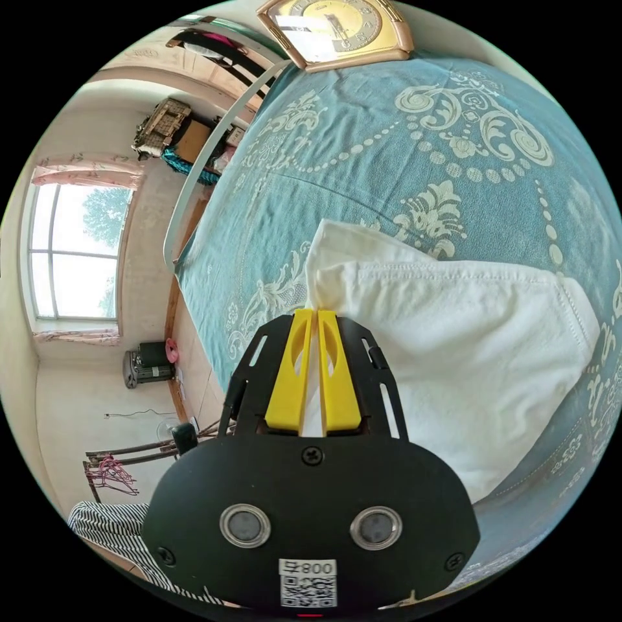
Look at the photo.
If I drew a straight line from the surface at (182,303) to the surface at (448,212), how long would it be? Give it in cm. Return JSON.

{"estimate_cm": 340.3}

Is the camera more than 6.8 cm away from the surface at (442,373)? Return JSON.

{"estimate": true}

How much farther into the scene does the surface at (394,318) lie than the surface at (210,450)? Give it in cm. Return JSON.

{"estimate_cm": 11.5}

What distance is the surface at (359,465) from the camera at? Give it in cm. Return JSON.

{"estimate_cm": 4.2}

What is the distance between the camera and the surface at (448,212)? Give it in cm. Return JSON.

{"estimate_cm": 13.9}

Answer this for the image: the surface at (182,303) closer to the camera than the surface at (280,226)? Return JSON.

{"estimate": false}

